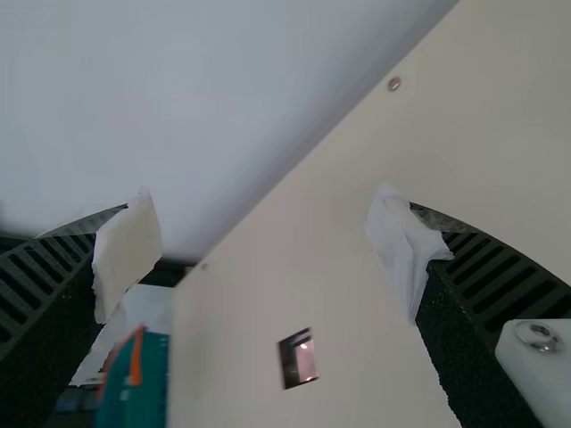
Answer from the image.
**Please report the distance between the lens and the spot at <477, 279>. Use m.**
0.077 m.

**I want to know how far the spot at <232, 300> is from the camera. Use m.**
0.508 m.

**is the spot at <186, 280> behind the spot at <512, 168> depth-wise**
Yes.

**Judging from the image, how far is the spot at <477, 279> from the spot at <164, 171>? Use m.**
0.485 m.

